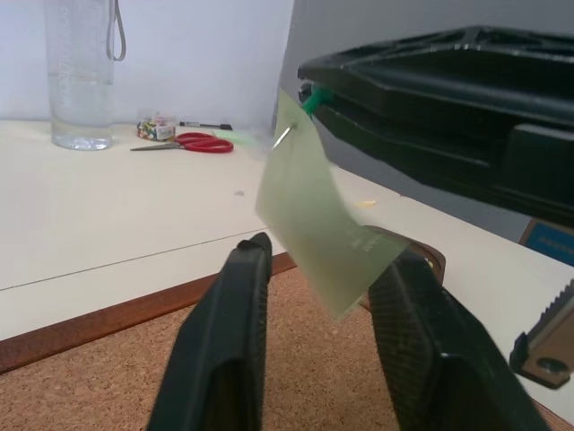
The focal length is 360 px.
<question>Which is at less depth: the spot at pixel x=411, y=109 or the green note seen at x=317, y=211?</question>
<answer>the spot at pixel x=411, y=109</answer>
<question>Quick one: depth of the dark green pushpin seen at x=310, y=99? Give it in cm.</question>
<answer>~8.7 cm</answer>
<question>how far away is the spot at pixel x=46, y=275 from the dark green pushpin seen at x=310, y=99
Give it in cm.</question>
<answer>~21.7 cm</answer>
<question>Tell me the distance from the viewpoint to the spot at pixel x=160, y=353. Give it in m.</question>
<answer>~0.170 m</answer>
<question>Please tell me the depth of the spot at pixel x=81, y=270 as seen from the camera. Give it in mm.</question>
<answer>~232 mm</answer>
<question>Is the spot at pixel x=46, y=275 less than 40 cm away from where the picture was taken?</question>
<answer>yep</answer>
